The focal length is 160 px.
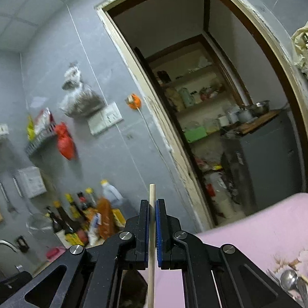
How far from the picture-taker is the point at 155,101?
652 millimetres

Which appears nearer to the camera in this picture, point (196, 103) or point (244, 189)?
point (244, 189)

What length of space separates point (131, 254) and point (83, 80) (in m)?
0.822

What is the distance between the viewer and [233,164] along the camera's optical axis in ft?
4.028

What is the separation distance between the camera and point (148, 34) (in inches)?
64.70

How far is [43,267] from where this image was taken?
48.7 centimetres

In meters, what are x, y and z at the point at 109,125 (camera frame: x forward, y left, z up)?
(0.681, 0.199, 0.130)

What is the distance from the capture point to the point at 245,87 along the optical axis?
4.624 ft

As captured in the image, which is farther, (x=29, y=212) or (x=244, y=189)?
(x=244, y=189)

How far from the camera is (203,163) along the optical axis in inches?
72.81

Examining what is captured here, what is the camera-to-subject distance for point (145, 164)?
0.681m

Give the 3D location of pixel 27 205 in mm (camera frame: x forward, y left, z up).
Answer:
(613, 675, -265)

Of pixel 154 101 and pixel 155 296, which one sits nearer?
pixel 155 296

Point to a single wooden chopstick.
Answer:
(151, 273)

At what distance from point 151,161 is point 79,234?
489 millimetres

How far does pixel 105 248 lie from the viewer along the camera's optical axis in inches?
2.51

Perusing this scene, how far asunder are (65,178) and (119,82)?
0.600 m

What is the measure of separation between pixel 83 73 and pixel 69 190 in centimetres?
65.7
